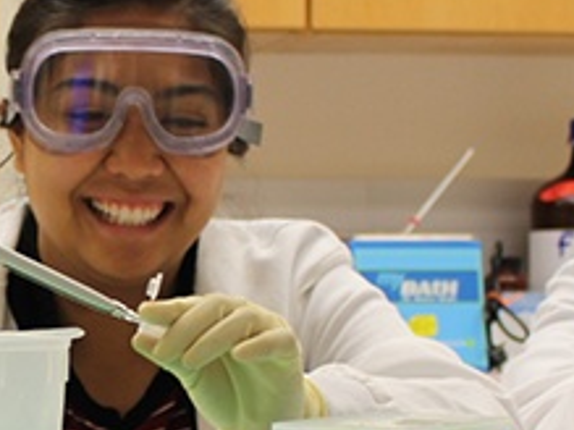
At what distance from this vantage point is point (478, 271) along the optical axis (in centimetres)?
317

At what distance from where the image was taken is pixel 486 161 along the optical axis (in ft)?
12.1

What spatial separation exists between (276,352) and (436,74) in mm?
2264

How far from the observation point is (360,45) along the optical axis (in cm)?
358

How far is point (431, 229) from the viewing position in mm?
3682

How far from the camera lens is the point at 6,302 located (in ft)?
6.17

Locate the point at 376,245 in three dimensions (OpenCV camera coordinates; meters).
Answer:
(0.13, 0.05, 3.19)

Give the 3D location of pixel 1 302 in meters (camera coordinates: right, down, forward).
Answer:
(-0.26, 0.08, 1.87)

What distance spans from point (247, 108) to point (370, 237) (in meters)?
1.49

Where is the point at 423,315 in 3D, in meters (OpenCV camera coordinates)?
(0.20, 0.15, 3.13)

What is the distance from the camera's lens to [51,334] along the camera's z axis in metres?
1.19

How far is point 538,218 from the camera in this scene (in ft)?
11.8

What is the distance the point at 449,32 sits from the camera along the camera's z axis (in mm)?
3373

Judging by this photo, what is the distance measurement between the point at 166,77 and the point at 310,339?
31cm

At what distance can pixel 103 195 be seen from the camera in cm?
182

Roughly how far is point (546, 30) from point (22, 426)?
232 centimetres

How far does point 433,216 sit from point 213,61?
6.25ft
